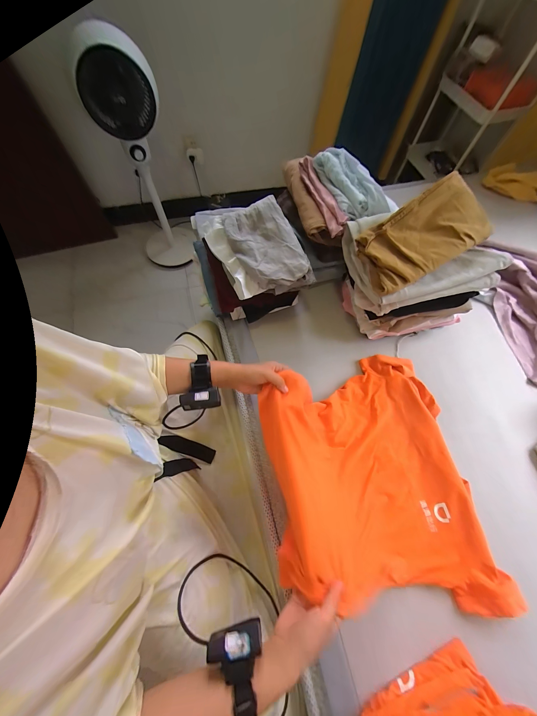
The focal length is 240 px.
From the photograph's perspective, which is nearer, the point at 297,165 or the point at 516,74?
the point at 297,165

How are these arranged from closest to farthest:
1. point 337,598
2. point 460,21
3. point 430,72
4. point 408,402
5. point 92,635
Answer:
point 92,635
point 337,598
point 408,402
point 460,21
point 430,72

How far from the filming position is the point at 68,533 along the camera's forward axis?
0.233 m

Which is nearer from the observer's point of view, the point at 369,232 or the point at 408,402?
the point at 369,232

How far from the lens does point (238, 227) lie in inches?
22.44

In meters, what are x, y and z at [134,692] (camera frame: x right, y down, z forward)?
(-0.157, 0.391, 0.284)

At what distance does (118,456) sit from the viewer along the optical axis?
0.314m

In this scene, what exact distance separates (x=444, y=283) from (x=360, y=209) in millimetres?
265

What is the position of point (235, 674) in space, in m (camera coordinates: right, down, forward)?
(-0.040, 0.386, 0.296)

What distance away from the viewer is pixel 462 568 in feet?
1.512

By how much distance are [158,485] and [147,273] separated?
135.4cm

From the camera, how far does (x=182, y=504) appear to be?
1.567 feet

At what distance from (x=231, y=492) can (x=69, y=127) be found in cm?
155.8

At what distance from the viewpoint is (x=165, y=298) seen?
135.6 cm

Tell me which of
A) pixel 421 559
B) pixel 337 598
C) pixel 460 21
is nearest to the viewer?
pixel 337 598

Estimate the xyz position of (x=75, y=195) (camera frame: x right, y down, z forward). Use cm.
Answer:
(-108.0, -91.1, 135.7)

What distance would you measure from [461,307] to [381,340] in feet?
0.615

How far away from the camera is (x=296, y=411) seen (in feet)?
1.526

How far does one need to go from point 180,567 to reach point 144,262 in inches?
59.64

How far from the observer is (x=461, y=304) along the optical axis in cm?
55.3

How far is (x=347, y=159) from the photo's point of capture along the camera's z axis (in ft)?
1.950

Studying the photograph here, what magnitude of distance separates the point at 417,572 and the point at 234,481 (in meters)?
0.395

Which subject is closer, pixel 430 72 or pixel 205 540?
pixel 205 540
